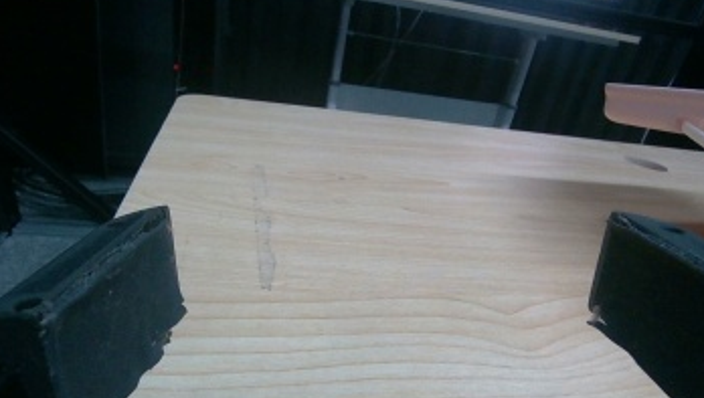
Which is at a greater distance from the camera, pixel column 636, row 380 or pixel column 162, row 75? Tell me briefly.
It's pixel column 162, row 75.
Now find how far pixel column 162, row 75 is from pixel column 512, row 291. Tell me briefly.
About 1355 mm.
What's the z-distance of pixel column 561, row 55 from the camera? Tell me briefly.
That's 1633 mm.
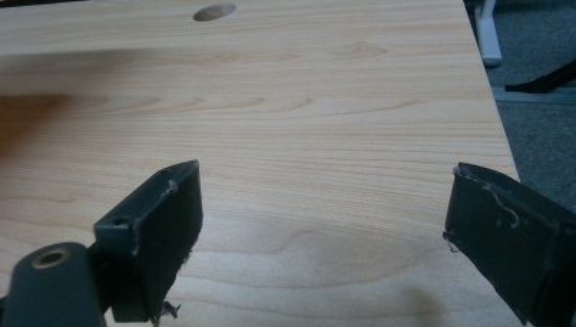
Which is at a greater distance from the camera, pixel column 450, row 20 or pixel column 447, row 257? Tell me briefly.
It's pixel column 450, row 20.
Now find how far pixel column 450, row 20 is from pixel column 495, row 58. Tell me briefly.
About 1222 mm.
What's the z-distance of pixel column 6, row 230 from the camera? Tell me briefly.
That's 172 mm.
